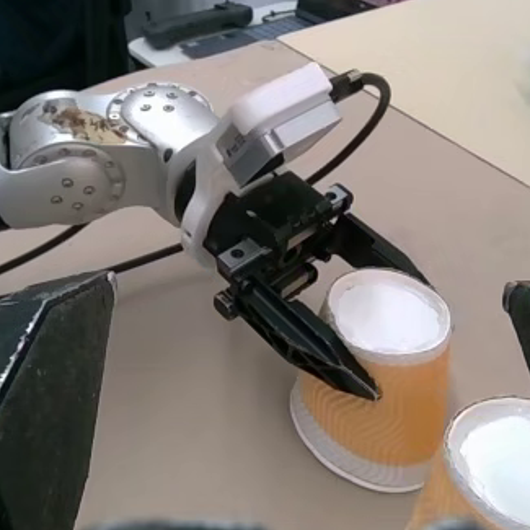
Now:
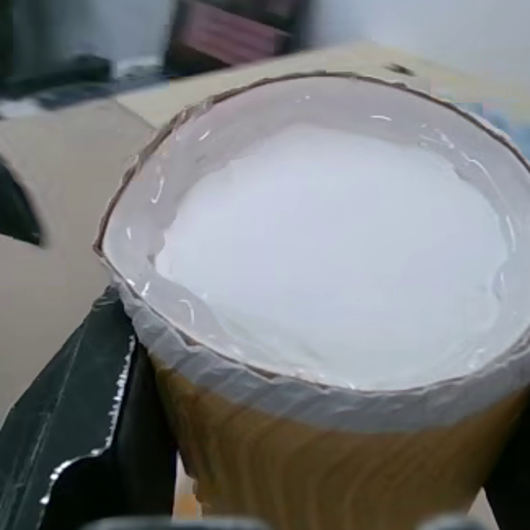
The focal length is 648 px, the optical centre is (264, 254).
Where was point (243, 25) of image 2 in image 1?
out of view
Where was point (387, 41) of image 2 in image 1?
out of view
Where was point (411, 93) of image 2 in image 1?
moved
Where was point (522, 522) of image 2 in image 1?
on the gripper
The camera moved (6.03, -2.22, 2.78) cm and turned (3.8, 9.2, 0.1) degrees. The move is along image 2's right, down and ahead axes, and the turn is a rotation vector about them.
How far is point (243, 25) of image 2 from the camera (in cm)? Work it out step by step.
In image 1: out of view, so can't triangulate
Estimated depth ≈ 102.9 cm
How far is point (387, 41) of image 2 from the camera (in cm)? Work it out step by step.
In image 1: out of view, so can't triangulate
Estimated depth ≈ 88.5 cm
